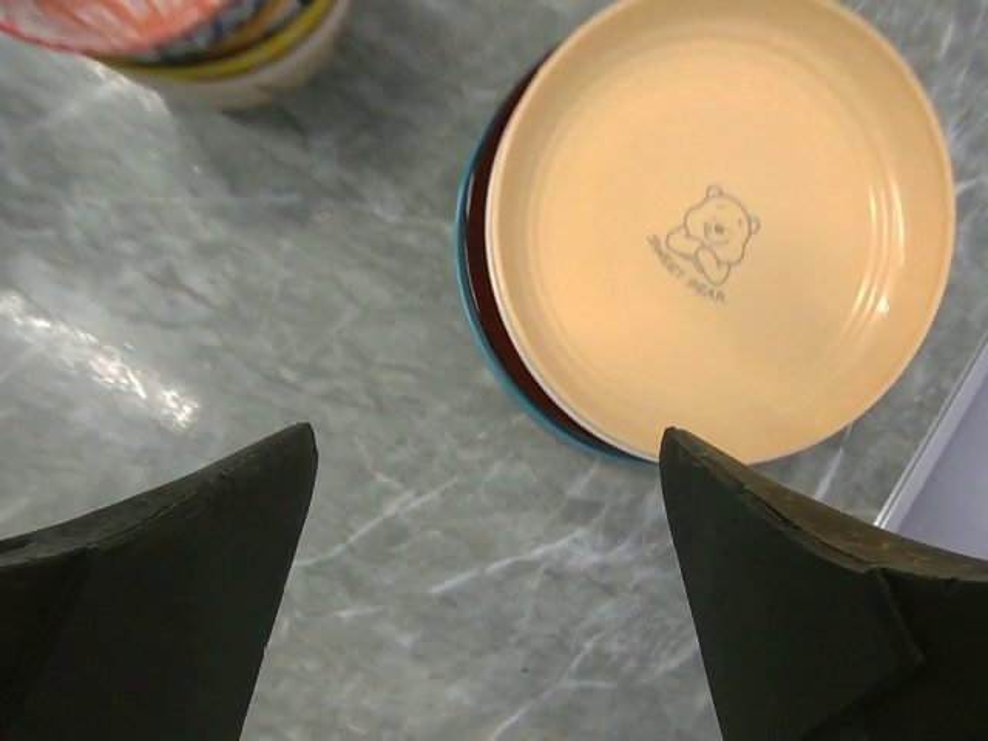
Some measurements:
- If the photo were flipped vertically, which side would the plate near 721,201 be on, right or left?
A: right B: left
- A: right
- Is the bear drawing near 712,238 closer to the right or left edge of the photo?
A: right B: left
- A: right
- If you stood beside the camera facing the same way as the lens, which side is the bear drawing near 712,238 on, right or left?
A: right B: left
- A: right
